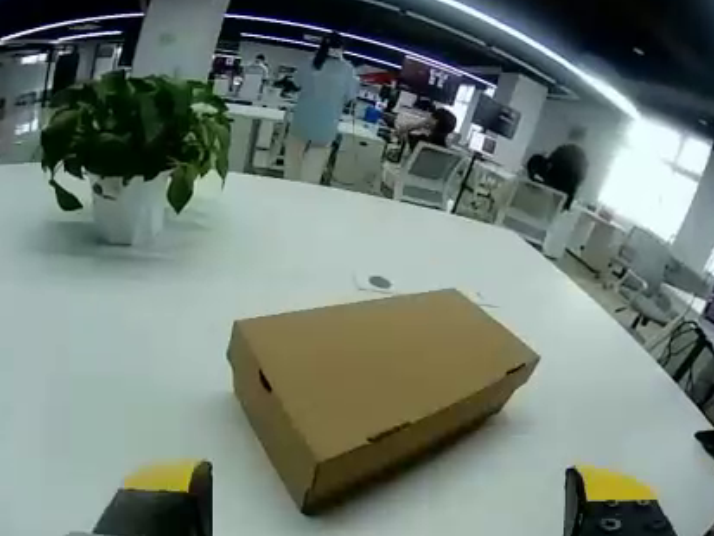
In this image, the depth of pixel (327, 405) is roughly 0.248 m.
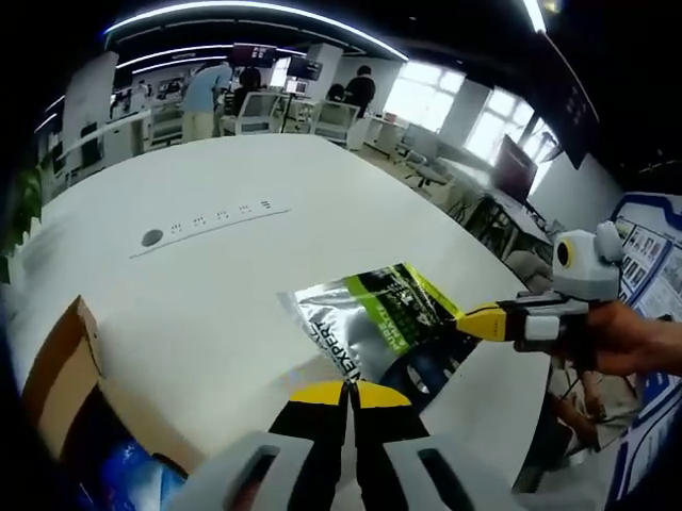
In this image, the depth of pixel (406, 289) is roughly 0.196 m.
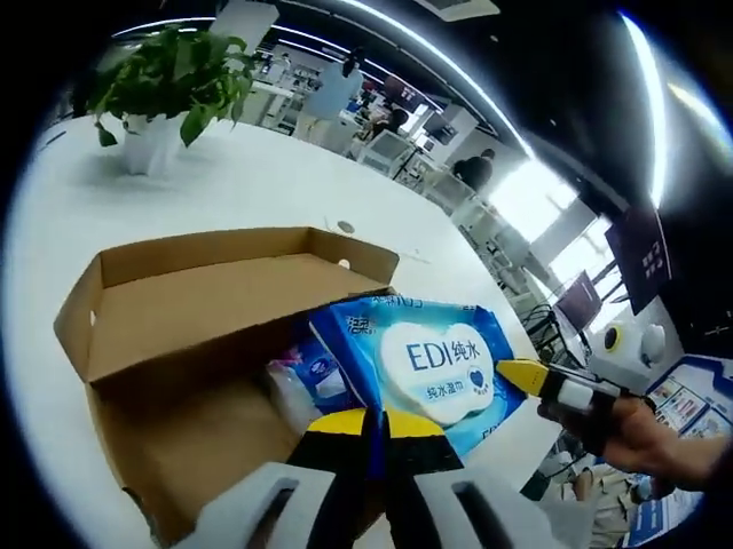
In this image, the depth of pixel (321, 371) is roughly 0.189 m.
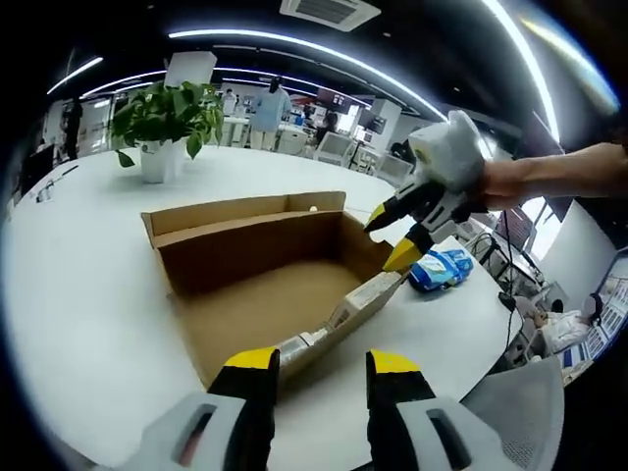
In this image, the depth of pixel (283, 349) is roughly 0.185 m.
